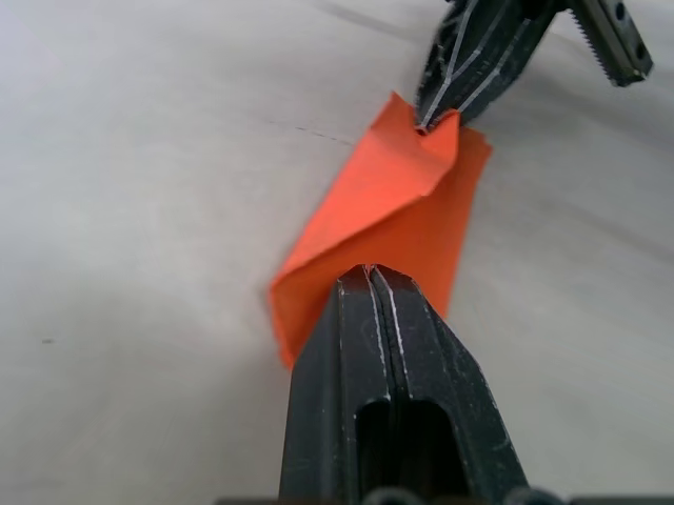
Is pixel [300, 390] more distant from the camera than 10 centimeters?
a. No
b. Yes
a.
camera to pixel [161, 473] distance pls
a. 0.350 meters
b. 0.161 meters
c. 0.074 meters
c.
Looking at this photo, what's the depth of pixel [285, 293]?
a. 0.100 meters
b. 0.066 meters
a.
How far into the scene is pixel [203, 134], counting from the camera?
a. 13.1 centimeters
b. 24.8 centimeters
a.
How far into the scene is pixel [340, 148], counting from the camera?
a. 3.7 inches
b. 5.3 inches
b.
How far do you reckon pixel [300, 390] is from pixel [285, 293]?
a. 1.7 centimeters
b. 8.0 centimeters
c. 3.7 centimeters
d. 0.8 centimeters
c.
